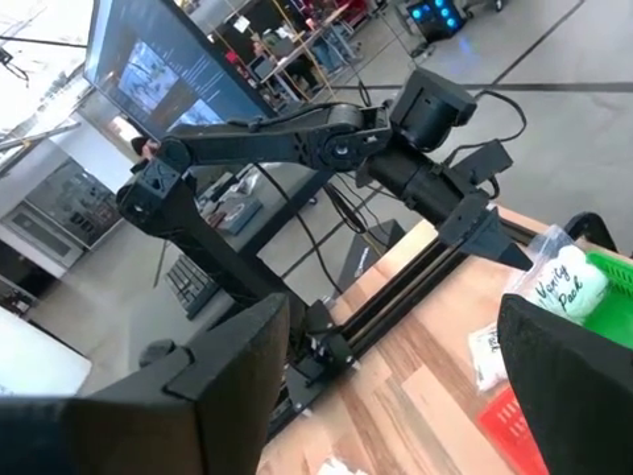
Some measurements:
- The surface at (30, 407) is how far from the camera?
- 4 centimetres.
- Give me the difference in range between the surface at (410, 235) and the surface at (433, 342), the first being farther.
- 22 centimetres.
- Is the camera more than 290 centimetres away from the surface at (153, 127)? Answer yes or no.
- No.
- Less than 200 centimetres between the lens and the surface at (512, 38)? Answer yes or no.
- No.
